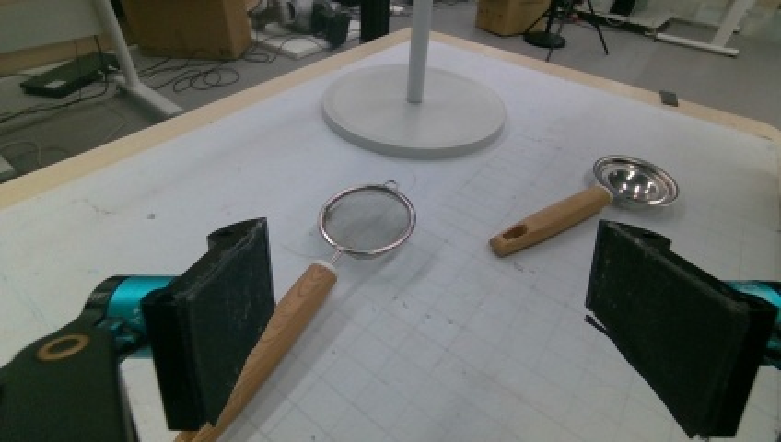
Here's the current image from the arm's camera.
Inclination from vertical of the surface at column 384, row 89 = 89 degrees
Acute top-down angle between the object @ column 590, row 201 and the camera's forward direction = 57 degrees
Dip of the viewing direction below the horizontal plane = 42 degrees
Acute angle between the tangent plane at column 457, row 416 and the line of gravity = 90 degrees
